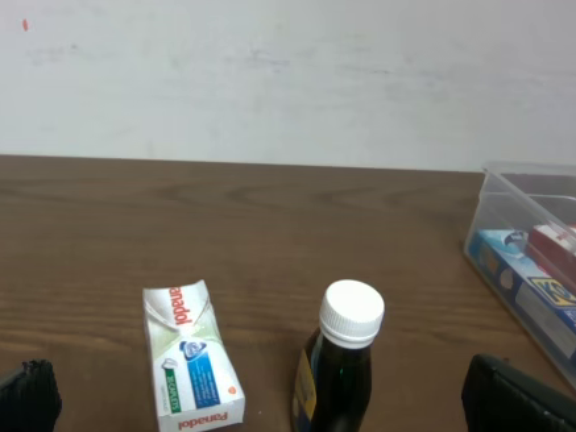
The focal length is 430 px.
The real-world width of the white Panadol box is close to 4.7 cm.
